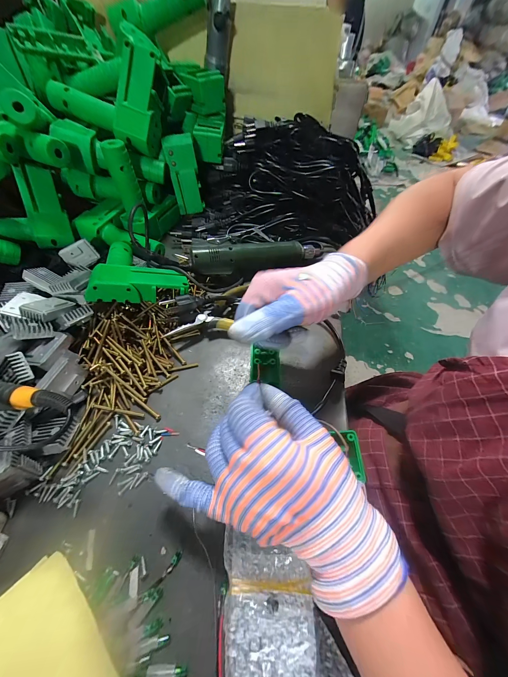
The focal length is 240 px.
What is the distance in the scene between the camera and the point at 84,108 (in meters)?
0.359

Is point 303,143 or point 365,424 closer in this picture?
point 365,424

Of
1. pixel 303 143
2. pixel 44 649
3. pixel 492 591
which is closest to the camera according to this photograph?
pixel 44 649

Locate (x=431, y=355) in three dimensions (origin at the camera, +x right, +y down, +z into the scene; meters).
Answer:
(0.931, 0.087, 1.266)

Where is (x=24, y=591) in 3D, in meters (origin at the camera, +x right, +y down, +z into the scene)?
(-0.165, 0.183, 0.174)

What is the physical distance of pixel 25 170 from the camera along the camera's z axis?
0.361 metres

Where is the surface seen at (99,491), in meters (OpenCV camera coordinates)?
(-0.144, 0.143, 0.226)

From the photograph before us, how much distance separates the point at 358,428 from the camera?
0.326 m

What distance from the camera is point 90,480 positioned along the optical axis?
231mm

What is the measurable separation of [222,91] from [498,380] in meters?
0.574

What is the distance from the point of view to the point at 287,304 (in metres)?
0.185

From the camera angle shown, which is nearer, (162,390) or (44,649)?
(44,649)

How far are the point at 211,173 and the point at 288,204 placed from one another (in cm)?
17.7

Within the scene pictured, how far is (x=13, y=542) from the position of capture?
20.4 centimetres

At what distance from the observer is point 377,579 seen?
0.130 metres

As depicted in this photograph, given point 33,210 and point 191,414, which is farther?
point 33,210

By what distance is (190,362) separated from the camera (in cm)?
30.8

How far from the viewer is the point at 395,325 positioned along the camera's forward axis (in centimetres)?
135.7

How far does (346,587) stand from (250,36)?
793mm

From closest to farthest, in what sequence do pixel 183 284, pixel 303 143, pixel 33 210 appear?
pixel 183 284, pixel 33 210, pixel 303 143

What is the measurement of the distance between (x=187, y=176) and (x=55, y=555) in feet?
1.710

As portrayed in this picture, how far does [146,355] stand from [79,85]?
47.7cm

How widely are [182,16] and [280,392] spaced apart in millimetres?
637
